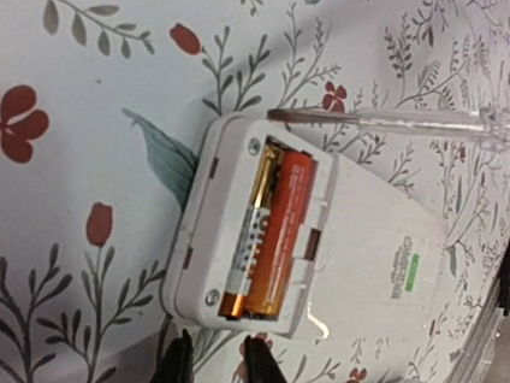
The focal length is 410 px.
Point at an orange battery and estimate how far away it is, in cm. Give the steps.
Position in the image: (265, 299)
Edges: (260, 315), (303, 153)
Size in pixels = √((303 − 260)² + (315 − 153)²) = 168 px
True size ≈ 4.3 cm
Depth = focal length × true size ÷ size in pixels = 410 × 4.3 ÷ 168 = 10.5 cm
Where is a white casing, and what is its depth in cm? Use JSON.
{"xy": [339, 296], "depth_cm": 11.4}
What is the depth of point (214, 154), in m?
0.096
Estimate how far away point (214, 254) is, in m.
0.086
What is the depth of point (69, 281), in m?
0.081
